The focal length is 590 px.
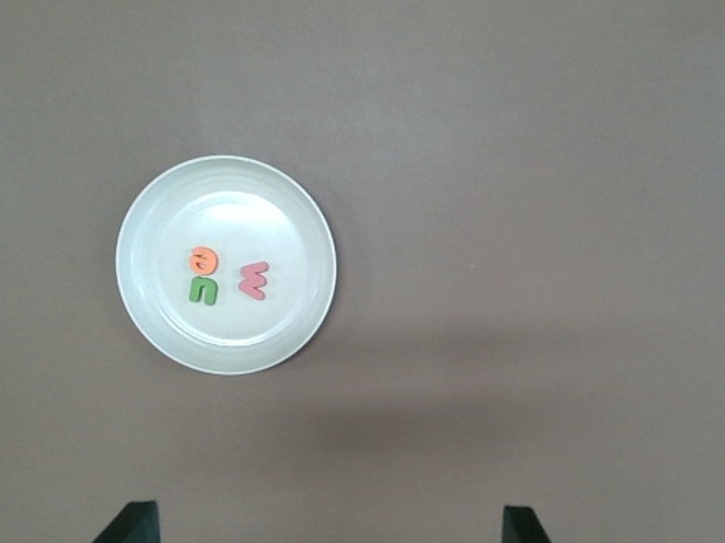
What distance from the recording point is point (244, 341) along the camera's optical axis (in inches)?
21.73

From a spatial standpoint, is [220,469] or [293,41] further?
[220,469]

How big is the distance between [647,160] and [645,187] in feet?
0.081

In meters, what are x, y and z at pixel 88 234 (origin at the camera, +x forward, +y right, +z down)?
(0.553, -0.257, -0.034)

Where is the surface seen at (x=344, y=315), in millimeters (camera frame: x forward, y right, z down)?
(557, -17, 43)

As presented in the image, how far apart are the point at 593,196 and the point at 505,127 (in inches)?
4.12

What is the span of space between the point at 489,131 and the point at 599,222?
0.440 feet

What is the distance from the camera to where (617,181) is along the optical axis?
0.543 meters

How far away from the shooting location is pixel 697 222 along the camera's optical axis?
1.788 feet

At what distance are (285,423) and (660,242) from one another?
1.311 feet

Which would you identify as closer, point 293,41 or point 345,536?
point 293,41

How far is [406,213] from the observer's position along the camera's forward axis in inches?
21.57

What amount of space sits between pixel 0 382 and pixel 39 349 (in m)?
0.053

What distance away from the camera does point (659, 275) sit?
0.549 m

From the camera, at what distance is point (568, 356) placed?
557mm

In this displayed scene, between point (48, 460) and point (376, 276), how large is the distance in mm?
373

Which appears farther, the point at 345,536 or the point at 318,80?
the point at 345,536

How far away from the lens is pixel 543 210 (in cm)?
54.6

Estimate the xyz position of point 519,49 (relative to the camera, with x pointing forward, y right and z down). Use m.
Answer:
(0.534, 0.142, -0.200)

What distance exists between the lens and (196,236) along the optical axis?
1.795 feet

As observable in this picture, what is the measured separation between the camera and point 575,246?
1.799 ft
